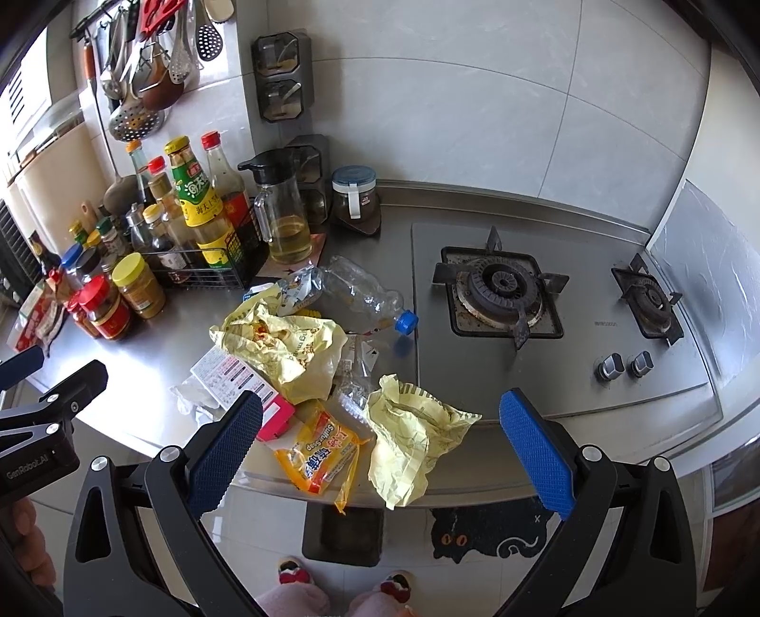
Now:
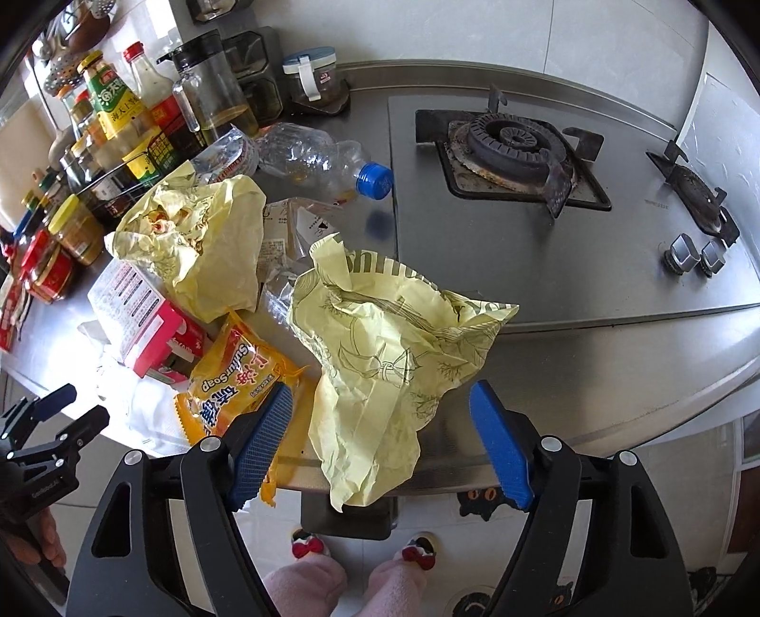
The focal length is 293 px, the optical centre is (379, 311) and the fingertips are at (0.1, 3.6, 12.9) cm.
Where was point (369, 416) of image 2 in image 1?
[411, 465]
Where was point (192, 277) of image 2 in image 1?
[294, 380]
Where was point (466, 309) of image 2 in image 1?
[454, 415]
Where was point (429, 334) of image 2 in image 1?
[435, 427]
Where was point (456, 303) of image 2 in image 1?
[450, 411]
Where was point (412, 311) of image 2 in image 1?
[427, 415]
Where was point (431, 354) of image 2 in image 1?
[436, 437]
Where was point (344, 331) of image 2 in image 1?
[394, 424]
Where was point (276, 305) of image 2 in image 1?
[348, 403]
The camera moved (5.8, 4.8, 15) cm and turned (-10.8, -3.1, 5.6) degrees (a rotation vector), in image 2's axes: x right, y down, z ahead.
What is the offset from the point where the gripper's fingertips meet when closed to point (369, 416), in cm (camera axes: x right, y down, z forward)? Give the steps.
Match in image 1: (411, 465)
Lens distortion: too large to triangulate
Estimated depth ~ 11.3 cm
Right of the camera ~ -0.4 cm
Down from the camera ~ 4.2 cm
Offset = (right, down, depth) - fingertips = (-0.4, 4.2, 11.3) - (0.1, 3.6, 12.9) = (-0.5, 0.6, -1.6) cm
If I closed now, would that point be between the fingertips? yes
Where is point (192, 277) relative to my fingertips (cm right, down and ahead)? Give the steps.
Match in image 1: (294, 380)
Lens distortion: too large to triangulate
Estimated depth ~ 16.9 cm
Right of the camera ~ -12.8 cm
Down from the camera ~ -2.3 cm
Offset = (right, down, depth) - fingertips = (-12.8, -2.3, 16.9) - (0.1, 3.6, 12.9) = (-12.9, -5.9, 4.0) cm
If I closed now, would that point be between the fingertips? no
